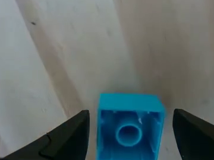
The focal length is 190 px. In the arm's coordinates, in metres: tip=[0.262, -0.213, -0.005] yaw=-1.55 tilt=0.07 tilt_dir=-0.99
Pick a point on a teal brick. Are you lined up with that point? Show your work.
Teal brick: pixel (129, 127)
Where the gripper would land: (133, 117)
Gap right in the image ≈ -0.004 m
Gap up in the image ≈ 0.000 m
Image right, in the arm's axes = (cos(yaw), sin(yaw)) = (cos(-1.55), sin(-1.55)) = (0.021, -1.000)
Image up, in the arm's axes = (-sin(yaw), cos(yaw)) = (1.000, 0.021)
Move = gap right * image right + gap up * image up = -0.004 * (0.021, -1.000) + 0.000 * (1.000, 0.021) = (0.000, 0.004) m
New position = tip + move = (0.262, -0.213) + (0.000, 0.004) = (0.262, -0.209) m
Distance to move = sqrt(0.000^2 + 0.004^2) = 0.004 m
Lined up (within 0.02 m)? 0.004 < 0.02, so yes
